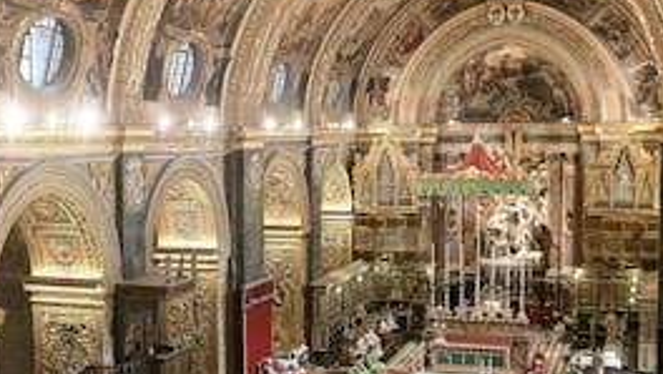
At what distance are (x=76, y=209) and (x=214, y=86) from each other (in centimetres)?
670

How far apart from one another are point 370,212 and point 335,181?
5.58 ft

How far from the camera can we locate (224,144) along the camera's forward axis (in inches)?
968

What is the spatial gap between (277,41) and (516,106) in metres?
15.1

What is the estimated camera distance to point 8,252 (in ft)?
68.1

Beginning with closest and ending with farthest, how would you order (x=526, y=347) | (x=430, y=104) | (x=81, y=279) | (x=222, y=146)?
(x=81, y=279), (x=222, y=146), (x=526, y=347), (x=430, y=104)

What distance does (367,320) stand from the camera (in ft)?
115

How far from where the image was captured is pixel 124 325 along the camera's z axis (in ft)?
62.7

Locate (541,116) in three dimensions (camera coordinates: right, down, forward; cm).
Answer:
(740, -248, 3784)

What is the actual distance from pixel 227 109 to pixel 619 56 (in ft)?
49.5

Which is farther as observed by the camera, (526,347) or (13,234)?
(526,347)

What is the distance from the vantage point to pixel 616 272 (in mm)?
34737

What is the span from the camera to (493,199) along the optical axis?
3869 centimetres

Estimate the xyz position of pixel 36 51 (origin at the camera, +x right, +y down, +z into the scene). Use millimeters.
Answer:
(-4977, -2291, 17180)

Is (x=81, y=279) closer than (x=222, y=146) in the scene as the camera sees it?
Yes

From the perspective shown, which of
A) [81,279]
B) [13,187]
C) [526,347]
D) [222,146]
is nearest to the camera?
[13,187]

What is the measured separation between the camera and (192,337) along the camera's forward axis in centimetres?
2343

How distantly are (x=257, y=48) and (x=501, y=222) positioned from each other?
16284 mm

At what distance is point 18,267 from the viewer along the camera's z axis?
68.4 ft

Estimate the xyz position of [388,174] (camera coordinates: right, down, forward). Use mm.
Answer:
(1868, -411, 35334)

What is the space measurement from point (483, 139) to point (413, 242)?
474 cm

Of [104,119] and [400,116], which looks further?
[400,116]

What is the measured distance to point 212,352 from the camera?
80.1 feet
